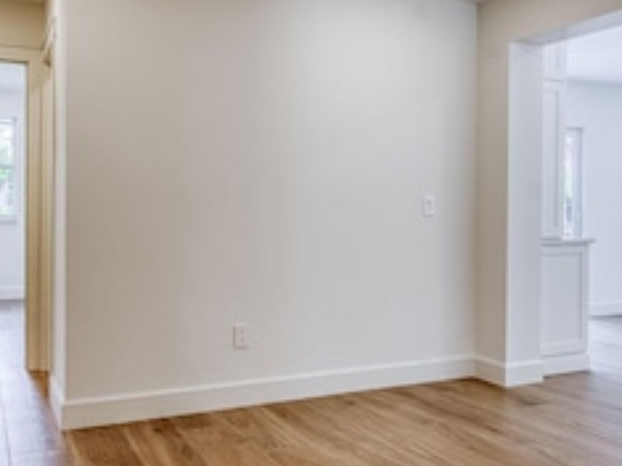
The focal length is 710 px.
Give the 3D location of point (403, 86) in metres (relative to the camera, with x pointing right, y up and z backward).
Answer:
(0.61, 0.94, -4.44)

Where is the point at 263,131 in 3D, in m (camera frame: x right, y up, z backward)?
(-0.25, 0.59, -4.08)

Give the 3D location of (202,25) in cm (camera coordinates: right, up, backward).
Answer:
(-57, 114, -392)

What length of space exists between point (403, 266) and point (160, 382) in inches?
62.8

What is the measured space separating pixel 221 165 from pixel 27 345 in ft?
7.02

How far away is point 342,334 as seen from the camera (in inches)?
171

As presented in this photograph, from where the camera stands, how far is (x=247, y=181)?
13.3ft

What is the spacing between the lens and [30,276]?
197 inches

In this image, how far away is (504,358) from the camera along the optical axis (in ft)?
14.6

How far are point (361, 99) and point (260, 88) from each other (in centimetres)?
65

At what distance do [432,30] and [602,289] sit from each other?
4479mm

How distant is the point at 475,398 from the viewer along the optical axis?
4.17 m

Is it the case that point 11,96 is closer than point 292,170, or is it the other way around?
point 292,170

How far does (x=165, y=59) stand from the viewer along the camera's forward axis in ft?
12.6

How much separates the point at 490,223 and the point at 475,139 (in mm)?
586

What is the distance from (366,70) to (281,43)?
56 centimetres

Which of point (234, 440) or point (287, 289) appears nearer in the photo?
point (234, 440)

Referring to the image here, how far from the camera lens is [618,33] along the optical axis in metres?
5.41

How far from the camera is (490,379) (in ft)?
14.9

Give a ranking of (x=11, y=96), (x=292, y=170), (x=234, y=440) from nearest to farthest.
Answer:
(x=234, y=440) → (x=292, y=170) → (x=11, y=96)

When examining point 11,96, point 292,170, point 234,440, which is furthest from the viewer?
point 11,96

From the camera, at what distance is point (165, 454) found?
3357 mm
